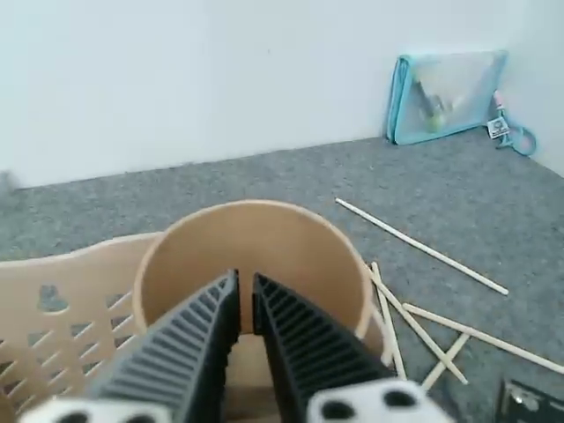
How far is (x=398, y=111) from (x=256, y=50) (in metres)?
0.24

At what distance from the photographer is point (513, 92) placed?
633 millimetres

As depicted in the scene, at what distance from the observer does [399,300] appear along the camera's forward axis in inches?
14.58

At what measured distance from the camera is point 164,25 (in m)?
0.40

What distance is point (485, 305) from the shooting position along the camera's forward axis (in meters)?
0.38

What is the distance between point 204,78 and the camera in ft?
1.50

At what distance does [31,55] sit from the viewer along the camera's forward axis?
36.8 centimetres

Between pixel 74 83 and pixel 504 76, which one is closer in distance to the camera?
pixel 74 83

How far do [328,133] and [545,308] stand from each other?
34.3 cm

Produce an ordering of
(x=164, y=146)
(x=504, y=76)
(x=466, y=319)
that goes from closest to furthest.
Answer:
1. (x=466, y=319)
2. (x=164, y=146)
3. (x=504, y=76)

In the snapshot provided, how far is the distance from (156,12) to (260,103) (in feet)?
0.52

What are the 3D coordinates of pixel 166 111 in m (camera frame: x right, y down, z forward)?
(-0.133, -0.118, 0.460)

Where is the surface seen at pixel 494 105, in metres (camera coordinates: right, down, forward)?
(0.354, -0.179, 0.662)

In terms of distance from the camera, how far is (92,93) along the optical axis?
1.359 feet

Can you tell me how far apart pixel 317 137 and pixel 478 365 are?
36.3 cm

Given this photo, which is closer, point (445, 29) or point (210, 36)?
point (210, 36)

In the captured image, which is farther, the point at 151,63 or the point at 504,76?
the point at 504,76

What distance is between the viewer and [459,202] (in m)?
0.50

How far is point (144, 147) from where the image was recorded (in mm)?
478

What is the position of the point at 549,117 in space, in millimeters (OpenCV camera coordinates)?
(399, -143, 593)

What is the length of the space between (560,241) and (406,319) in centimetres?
25.1

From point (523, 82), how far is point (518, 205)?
0.773ft

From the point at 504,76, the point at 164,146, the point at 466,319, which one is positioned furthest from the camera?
the point at 504,76
